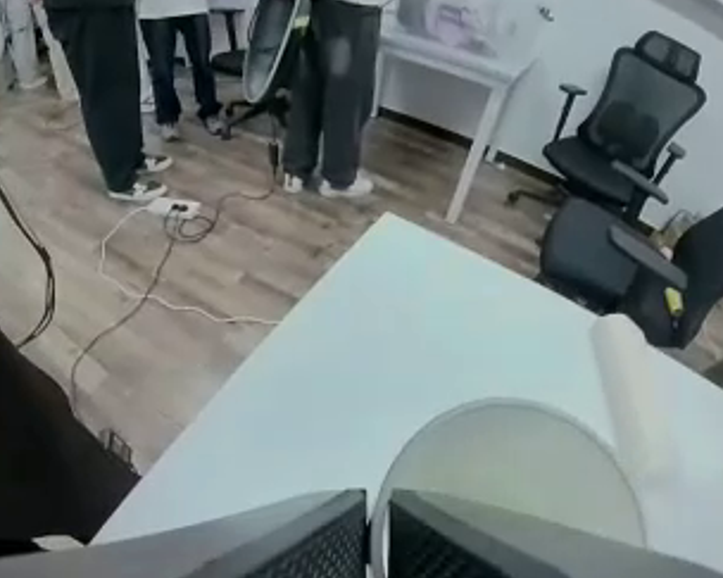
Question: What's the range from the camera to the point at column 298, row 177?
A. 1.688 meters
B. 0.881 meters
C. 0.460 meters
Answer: A

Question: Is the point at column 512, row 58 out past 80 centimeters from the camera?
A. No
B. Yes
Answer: B

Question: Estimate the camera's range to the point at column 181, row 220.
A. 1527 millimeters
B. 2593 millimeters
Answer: A

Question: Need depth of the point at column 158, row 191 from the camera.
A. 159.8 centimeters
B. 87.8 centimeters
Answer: A

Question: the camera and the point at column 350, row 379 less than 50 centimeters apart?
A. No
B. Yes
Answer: B

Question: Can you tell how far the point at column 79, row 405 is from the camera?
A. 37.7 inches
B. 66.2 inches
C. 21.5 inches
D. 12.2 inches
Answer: A

